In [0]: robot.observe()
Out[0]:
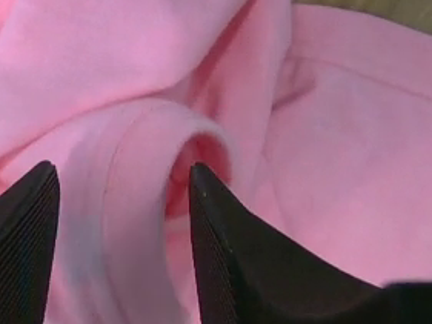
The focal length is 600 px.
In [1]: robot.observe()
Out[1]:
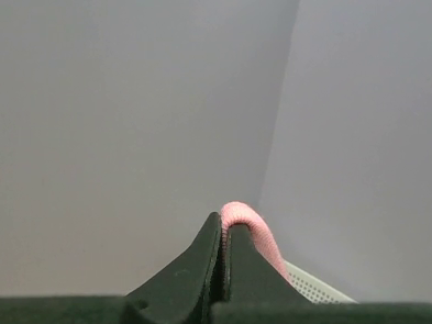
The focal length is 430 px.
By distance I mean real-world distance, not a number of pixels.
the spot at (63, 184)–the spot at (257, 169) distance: 19.0 inches
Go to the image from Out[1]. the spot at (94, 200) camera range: 30.6 inches
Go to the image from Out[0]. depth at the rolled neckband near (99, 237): 5.9 inches
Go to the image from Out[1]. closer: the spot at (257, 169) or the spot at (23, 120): The spot at (23, 120)
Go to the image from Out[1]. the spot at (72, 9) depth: 24.7 inches
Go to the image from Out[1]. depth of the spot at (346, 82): 34.6 inches
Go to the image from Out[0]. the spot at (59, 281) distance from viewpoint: 6.3 inches
